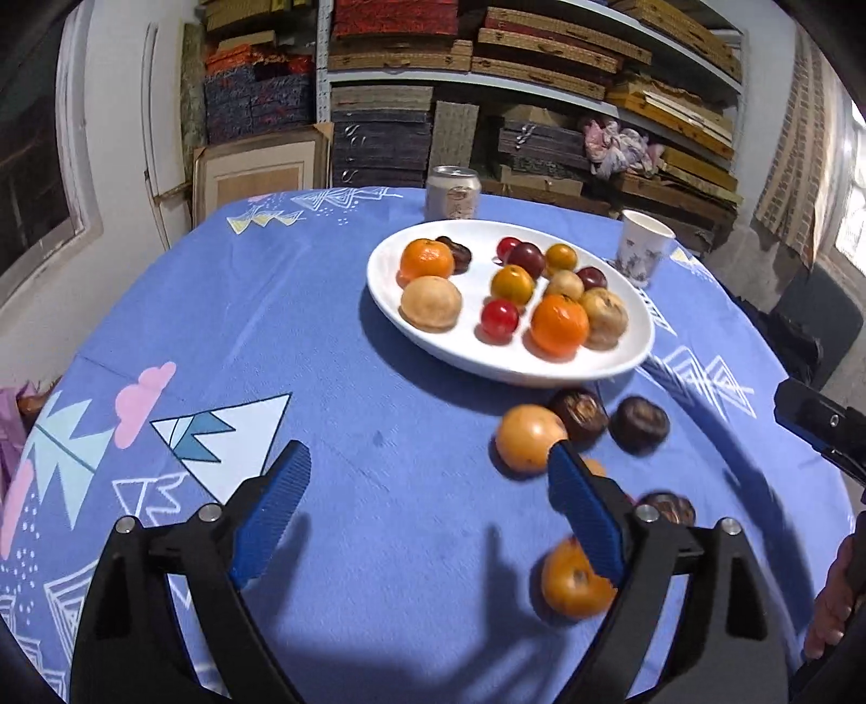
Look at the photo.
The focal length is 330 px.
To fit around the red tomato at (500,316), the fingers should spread 2.8 centimetres.
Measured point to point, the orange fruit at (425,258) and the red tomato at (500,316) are 8.4 centimetres apart.
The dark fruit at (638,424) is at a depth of 18.1 centimetres.
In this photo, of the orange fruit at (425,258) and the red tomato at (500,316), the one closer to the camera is the red tomato.
